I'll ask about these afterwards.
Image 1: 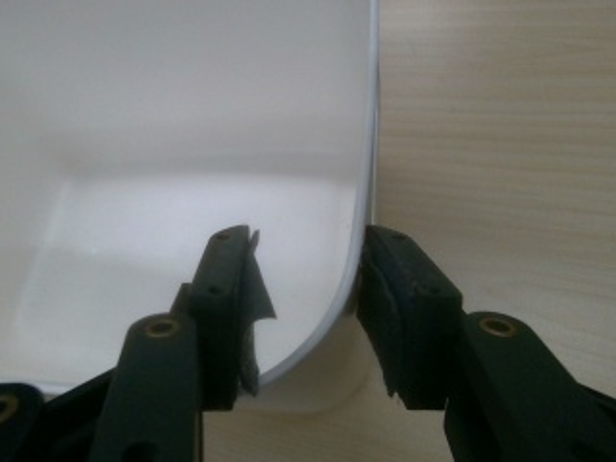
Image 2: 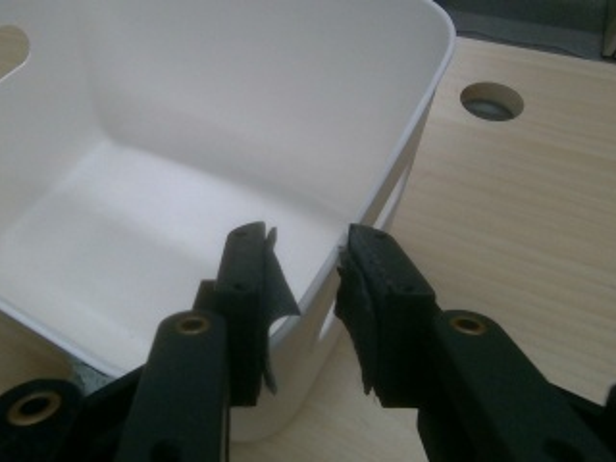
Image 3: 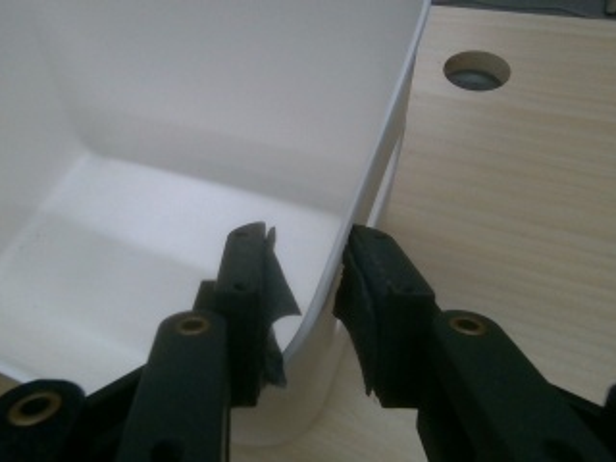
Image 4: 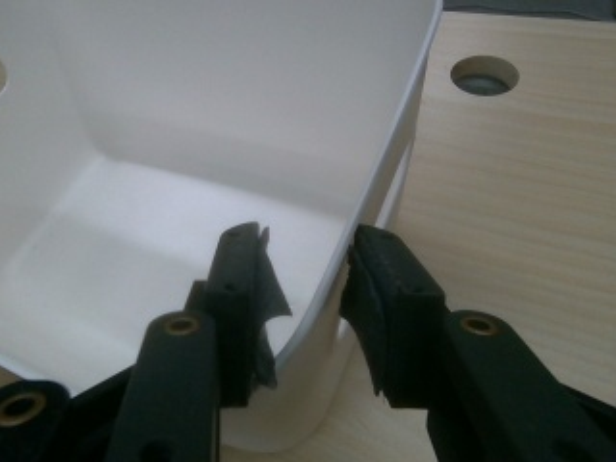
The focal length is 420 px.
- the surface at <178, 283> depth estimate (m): 0.251
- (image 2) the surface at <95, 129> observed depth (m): 0.309
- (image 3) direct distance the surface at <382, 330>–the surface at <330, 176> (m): 0.208
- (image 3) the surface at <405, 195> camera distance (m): 0.286
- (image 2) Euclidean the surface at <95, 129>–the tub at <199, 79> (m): 0.101
